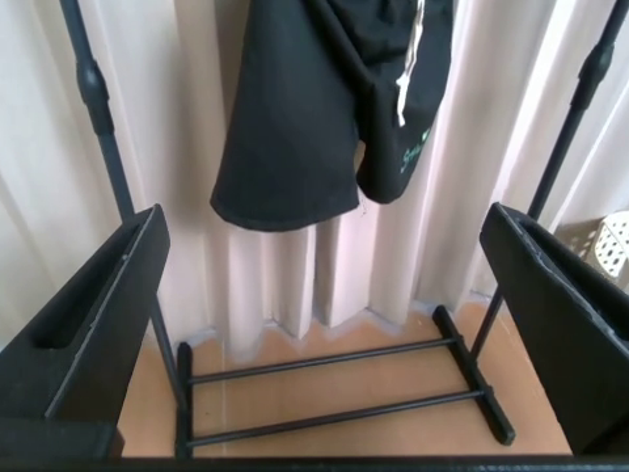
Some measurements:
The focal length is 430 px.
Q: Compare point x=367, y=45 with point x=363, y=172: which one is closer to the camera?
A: That would be point x=367, y=45.
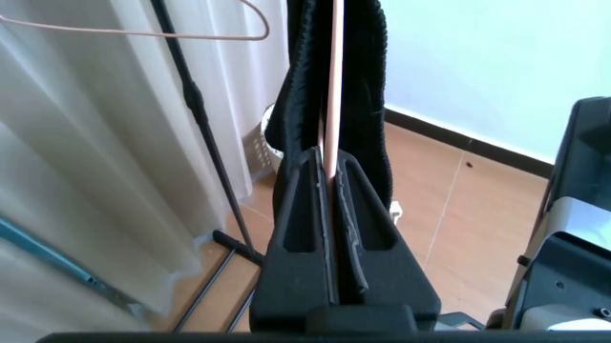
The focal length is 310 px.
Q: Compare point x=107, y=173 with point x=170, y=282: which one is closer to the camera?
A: That would be point x=107, y=173.
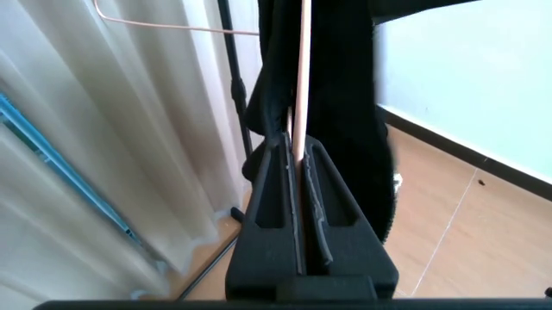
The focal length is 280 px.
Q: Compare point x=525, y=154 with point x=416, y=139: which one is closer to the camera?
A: That would be point x=525, y=154.
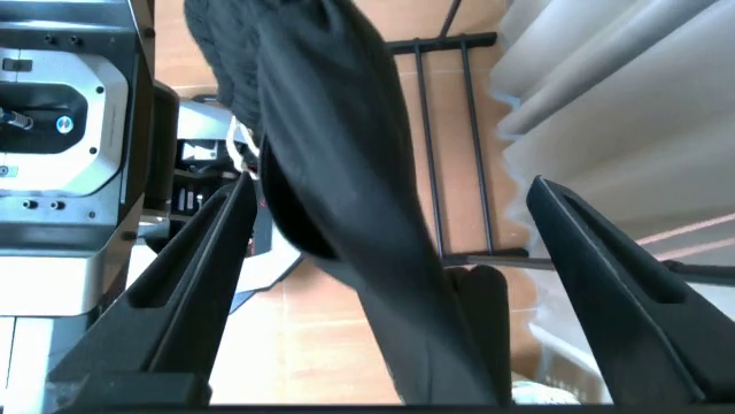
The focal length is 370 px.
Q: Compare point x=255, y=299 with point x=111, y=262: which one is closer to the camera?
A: That would be point x=111, y=262.
